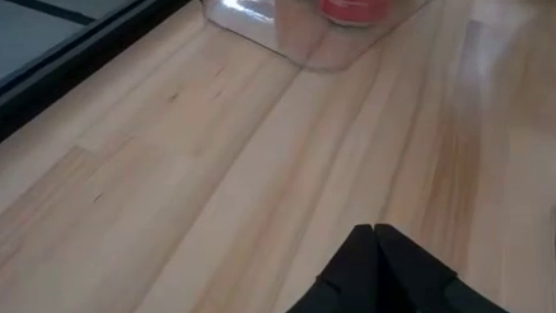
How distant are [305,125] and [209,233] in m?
0.103

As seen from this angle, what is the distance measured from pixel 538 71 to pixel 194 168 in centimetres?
30.2

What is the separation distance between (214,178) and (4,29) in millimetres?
2146

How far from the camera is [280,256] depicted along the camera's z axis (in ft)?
0.703

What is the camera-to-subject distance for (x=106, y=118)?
285 millimetres

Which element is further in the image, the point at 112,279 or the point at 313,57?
the point at 313,57

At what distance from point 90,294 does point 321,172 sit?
13.7cm

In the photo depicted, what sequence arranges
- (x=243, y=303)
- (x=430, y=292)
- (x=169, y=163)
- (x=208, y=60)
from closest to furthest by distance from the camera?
(x=430, y=292), (x=243, y=303), (x=169, y=163), (x=208, y=60)

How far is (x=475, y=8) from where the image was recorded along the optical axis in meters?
0.414

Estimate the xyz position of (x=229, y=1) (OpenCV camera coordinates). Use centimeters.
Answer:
(-4.3, -14.4, 39.8)

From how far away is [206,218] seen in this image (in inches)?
9.07

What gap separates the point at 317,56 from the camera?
34.3 cm

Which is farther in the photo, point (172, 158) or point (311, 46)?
point (311, 46)

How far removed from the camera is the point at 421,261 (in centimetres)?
7.8

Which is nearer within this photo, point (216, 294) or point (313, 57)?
point (216, 294)

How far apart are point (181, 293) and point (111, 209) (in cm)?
6.6

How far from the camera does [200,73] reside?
323 mm

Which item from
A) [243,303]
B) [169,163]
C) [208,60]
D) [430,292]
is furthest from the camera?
[208,60]

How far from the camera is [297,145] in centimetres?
27.0

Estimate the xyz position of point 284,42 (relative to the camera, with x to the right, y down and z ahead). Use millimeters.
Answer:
(6, -96, 355)

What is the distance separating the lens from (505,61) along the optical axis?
13.71 inches

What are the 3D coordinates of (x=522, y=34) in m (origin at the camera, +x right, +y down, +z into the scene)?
(0.239, -0.120, 0.381)

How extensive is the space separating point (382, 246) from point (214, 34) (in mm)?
308
